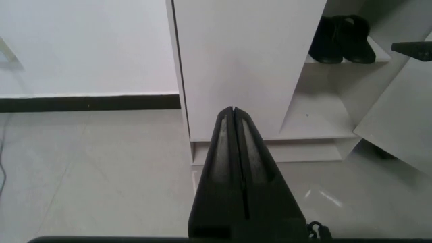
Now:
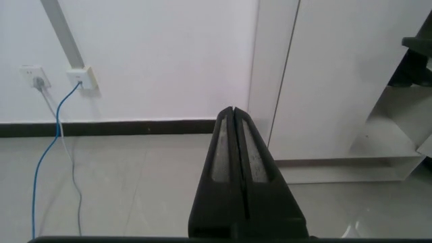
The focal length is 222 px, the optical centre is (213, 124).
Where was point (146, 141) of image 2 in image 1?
[83, 117]
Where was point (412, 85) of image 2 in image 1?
[343, 61]
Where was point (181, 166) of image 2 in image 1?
[116, 144]
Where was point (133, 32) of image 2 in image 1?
out of view
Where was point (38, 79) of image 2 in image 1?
out of view
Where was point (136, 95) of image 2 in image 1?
[61, 69]
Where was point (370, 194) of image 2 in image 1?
[309, 174]
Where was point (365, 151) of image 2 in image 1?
[300, 131]
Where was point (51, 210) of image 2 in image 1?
out of view
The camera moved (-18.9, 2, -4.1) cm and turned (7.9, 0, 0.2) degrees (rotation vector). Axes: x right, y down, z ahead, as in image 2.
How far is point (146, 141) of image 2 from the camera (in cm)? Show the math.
Same point in image 1: (83, 117)
Lens distortion: small
Corrected for the turn = (83, 117) rotated by (-7.9, 0, -0.2) degrees = (82, 148)
Shift in x = 82 - 146 = -64 px
Pixels from centre = 82 - 213 = -131 px
Depth = (focal length · move right - pixels from centre · move ahead) / shift = (222 · (-18.9) - (-131) · (-4.1)) / (-64) = (-4195.8 - 537.1) / (-64) = -4732.9 / (-64) = 74.0 cm
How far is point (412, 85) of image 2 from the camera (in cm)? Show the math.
Same point in image 1: (343, 61)
Lens distortion: too large to triangulate
Depth by eye ≈ 48.2 cm
